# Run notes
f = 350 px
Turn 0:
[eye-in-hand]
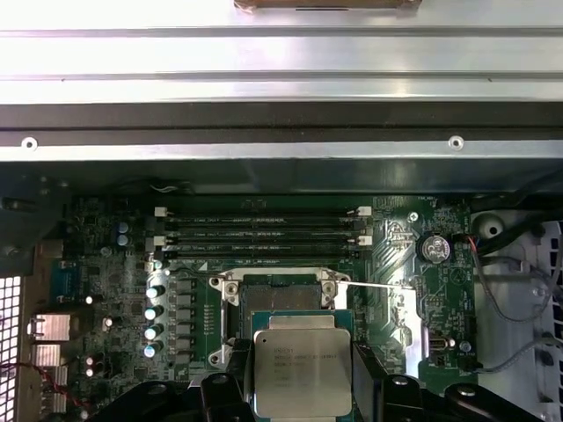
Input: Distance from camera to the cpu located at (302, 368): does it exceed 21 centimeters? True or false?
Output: false
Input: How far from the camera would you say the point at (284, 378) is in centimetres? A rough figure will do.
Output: The scene depth at the point at (284, 378) is 15 centimeters.
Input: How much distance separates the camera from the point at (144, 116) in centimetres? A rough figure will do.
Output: The point at (144, 116) sits 11 centimeters from the camera.
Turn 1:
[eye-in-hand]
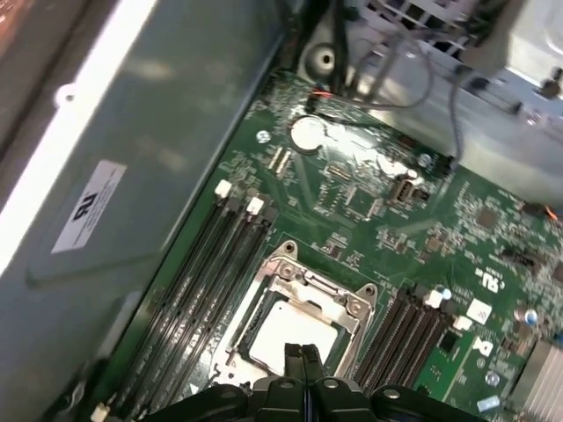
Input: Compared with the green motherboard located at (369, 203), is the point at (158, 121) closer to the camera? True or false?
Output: true
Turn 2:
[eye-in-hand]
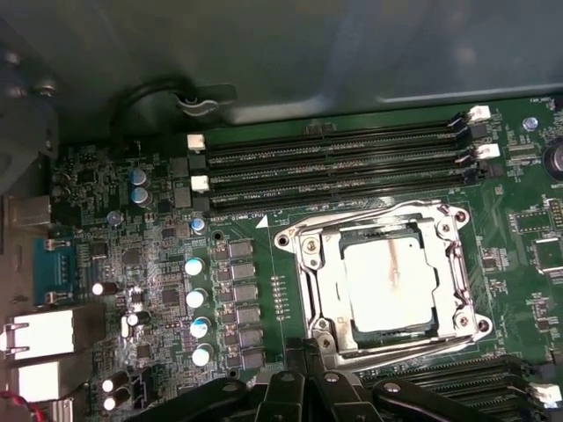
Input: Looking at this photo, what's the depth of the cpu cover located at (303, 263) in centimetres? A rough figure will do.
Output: The distance between the lens and the cpu cover located at (303, 263) is 17 centimeters.
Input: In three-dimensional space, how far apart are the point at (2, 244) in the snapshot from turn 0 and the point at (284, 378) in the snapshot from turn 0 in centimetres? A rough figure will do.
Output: Measured point to point, the point at (2, 244) in the snapshot from turn 0 and the point at (284, 378) in the snapshot from turn 0 are 16 centimeters apart.
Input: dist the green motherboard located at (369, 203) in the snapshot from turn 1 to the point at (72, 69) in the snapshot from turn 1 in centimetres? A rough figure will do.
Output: Going straight from the green motherboard located at (369, 203) in the snapshot from turn 1 to the point at (72, 69) in the snapshot from turn 1 covers 18 centimeters.
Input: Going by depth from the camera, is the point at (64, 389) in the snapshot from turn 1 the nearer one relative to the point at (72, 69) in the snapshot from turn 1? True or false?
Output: false
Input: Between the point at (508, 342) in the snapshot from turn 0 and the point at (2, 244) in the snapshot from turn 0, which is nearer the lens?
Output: Out of the point at (2, 244) in the snapshot from turn 0 and the point at (508, 342) in the snapshot from turn 0, closest to the camera is the point at (2, 244) in the snapshot from turn 0.
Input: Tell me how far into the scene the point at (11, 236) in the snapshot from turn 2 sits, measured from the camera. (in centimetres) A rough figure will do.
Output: The point at (11, 236) in the snapshot from turn 2 sits 15 centimeters from the camera.
